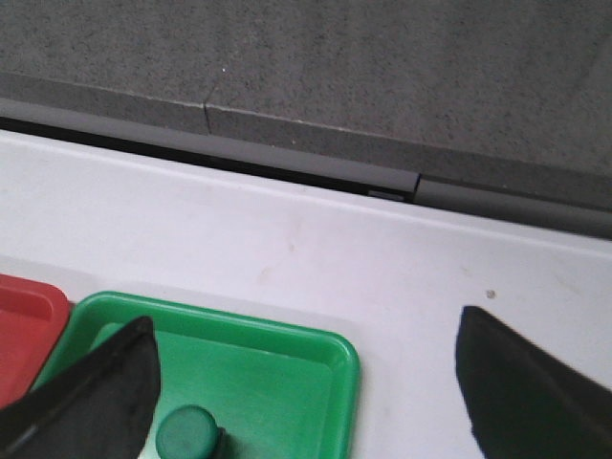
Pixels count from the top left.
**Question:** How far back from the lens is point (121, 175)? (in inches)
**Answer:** roughly 21.0 in

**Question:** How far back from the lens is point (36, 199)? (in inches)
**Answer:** roughly 20.2 in

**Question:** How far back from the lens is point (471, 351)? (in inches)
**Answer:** roughly 4.2 in

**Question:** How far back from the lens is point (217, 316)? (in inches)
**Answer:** roughly 15.7 in

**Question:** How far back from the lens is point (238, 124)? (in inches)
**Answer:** roughly 18.5 in

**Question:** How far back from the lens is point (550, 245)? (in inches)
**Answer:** roughly 18.9 in

